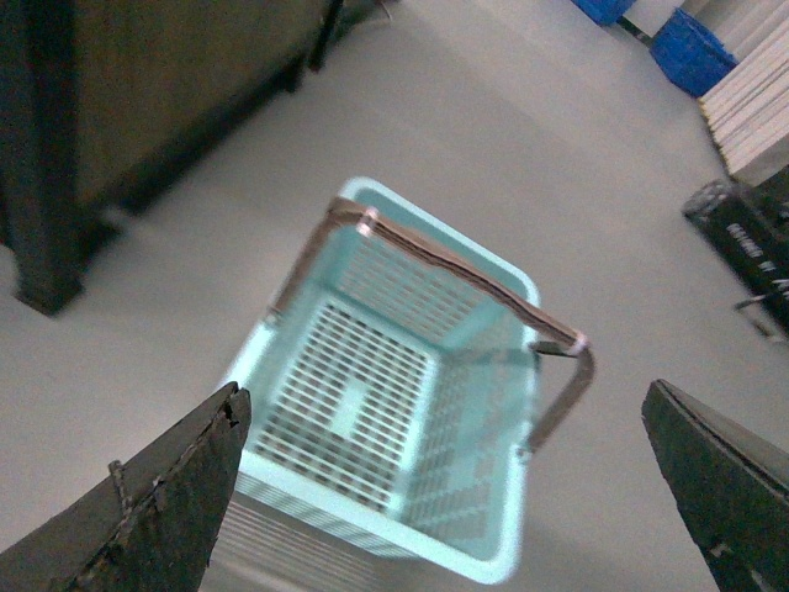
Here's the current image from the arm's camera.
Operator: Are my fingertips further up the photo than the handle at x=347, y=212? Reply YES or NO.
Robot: NO.
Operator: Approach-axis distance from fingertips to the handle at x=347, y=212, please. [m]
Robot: Approximately 0.304 meters.
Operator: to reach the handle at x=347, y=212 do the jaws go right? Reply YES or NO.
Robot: NO.
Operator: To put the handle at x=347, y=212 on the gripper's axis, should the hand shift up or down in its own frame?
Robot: Down.
